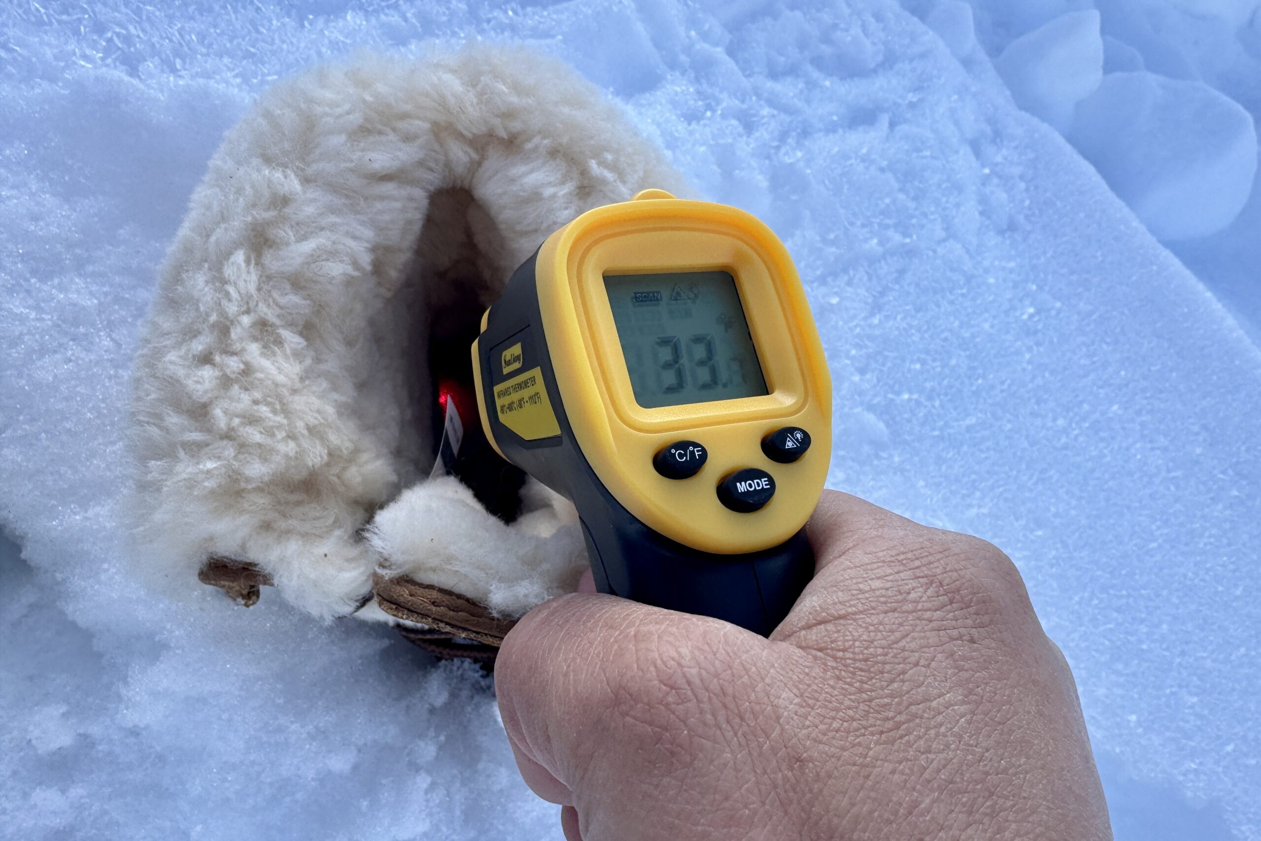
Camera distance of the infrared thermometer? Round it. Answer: Approximately 18 centimetres.
